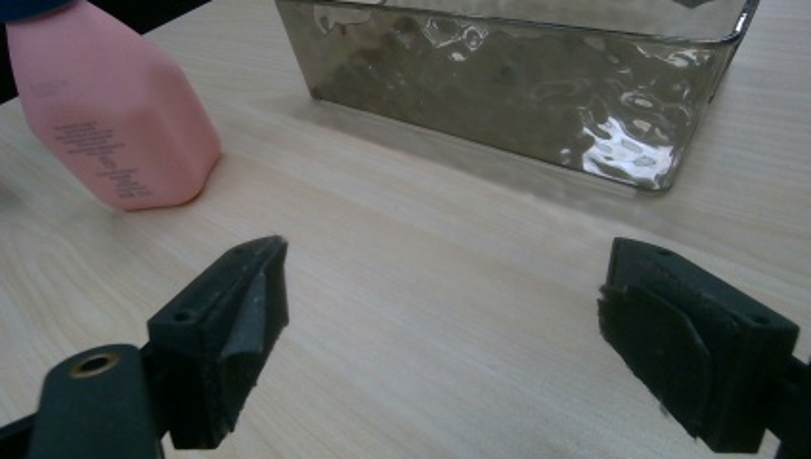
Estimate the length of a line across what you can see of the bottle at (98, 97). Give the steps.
Physical span ~ 7.9 cm
Edge pixels: (48, 148), (152, 44)
Apparent span = sqrt((152 - 48)**2 + (148 - 44)**2) = 147 px
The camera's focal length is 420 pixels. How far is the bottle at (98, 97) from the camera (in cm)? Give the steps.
Distance = focal length * physical span / apparent span = 420 * 7.9 / 147 = 22.6 cm
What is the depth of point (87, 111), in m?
0.207
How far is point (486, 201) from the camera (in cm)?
22.0
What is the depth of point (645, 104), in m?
0.175
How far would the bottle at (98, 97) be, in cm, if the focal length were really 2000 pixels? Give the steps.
Distance = focal length * physical span / apparent span = 2000 * 7.9 / 147 = 107.5 cm
